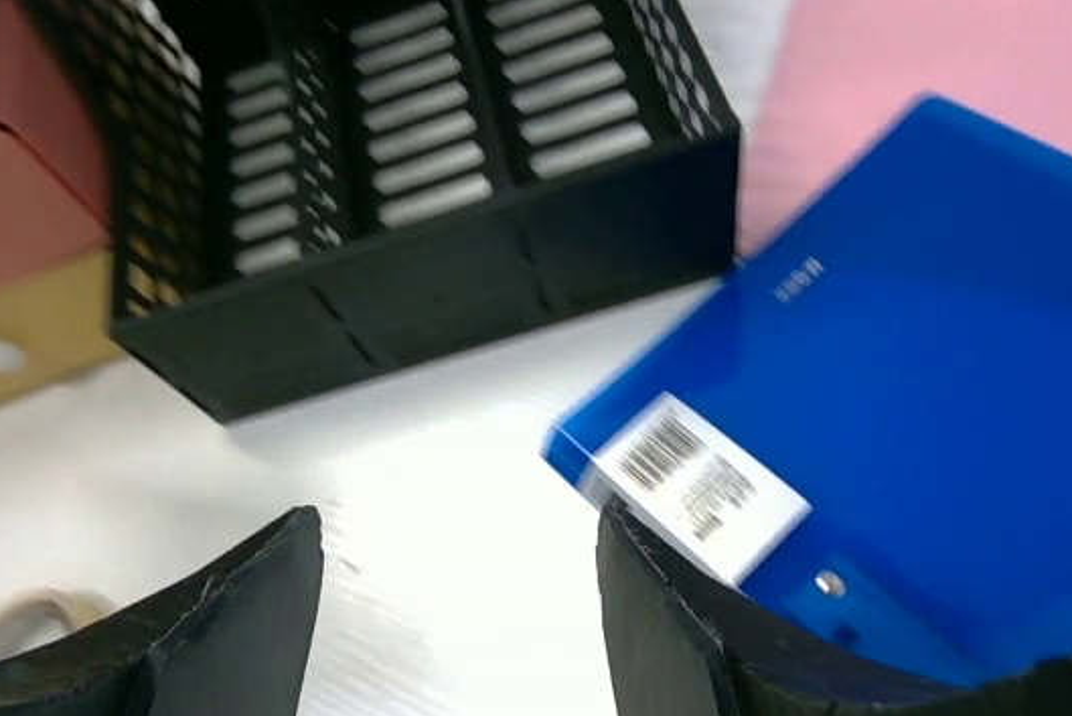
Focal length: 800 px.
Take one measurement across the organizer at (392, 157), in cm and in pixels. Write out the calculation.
Physical size ~ 25.1 cm
Edge pixels: (114, 183), (684, 16)
Apparent size = sqrt((684 - 114)**2 + (183 - 16)**2) = 594 px
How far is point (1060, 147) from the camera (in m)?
0.336
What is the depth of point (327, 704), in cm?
31.7
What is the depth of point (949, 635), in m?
0.266
